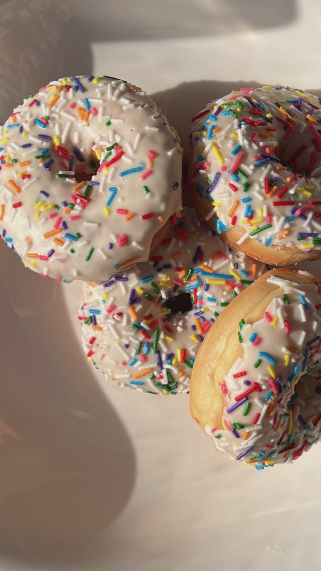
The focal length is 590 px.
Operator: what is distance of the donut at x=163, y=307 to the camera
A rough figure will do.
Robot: The camera is 26 cm from the donut at x=163, y=307.
